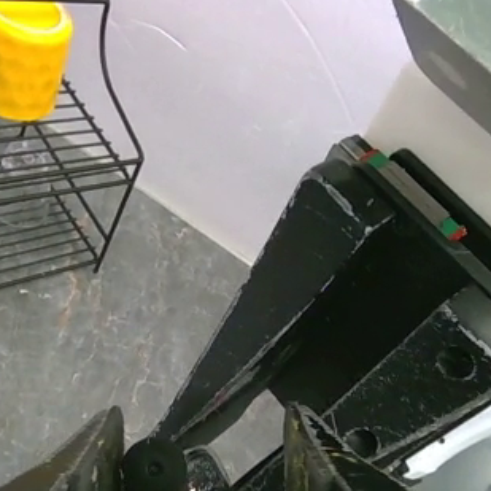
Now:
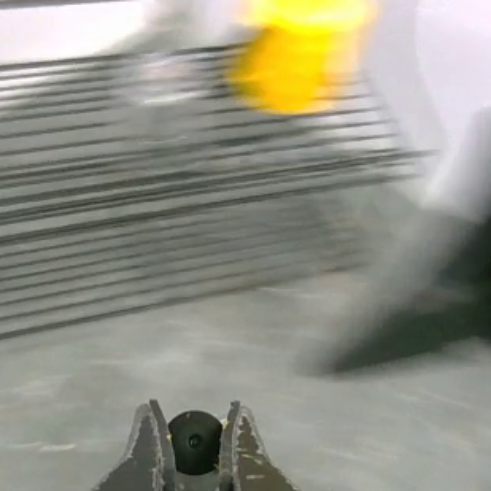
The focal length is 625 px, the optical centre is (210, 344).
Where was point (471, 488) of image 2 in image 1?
hidden
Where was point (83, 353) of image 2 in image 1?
out of view
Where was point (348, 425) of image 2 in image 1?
[89, 414]
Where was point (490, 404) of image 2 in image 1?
hidden
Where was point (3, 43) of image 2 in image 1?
out of view
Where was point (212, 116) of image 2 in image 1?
out of view
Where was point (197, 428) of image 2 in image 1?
on the gripper
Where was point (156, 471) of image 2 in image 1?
on the gripper
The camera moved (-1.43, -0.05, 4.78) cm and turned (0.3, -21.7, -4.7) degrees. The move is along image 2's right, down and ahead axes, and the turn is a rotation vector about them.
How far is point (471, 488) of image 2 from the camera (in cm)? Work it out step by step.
In image 1: hidden, so can't triangulate
Depth by eye ≈ 53.3 cm
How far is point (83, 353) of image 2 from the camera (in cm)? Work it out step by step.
In image 1: out of view, so can't triangulate
Depth by eye ≈ 55.0 cm
